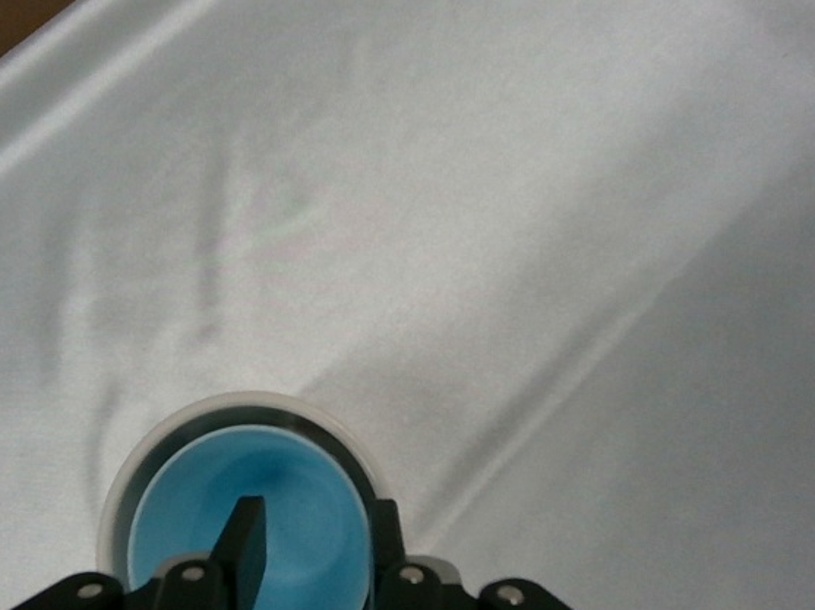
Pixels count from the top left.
Operator: Estimate the gripper-frame move that brings the fingertips to the cloth located at 490,217. Measure in cm. A rough figure will do. Use signs: + is left and down and forward.
Robot: (-8, -11, 13)
